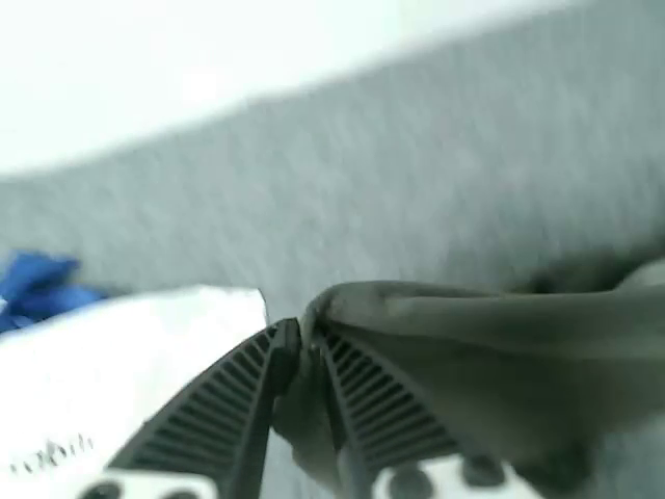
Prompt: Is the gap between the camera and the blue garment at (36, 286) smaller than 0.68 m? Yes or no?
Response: Yes.

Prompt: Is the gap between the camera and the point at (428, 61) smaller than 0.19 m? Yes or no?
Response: No.

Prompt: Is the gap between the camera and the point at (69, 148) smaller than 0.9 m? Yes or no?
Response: Yes.

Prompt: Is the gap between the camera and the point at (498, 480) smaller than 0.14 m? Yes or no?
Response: Yes.

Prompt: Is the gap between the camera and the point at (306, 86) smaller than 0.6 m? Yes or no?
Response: Yes.

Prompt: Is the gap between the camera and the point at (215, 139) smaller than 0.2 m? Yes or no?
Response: No.

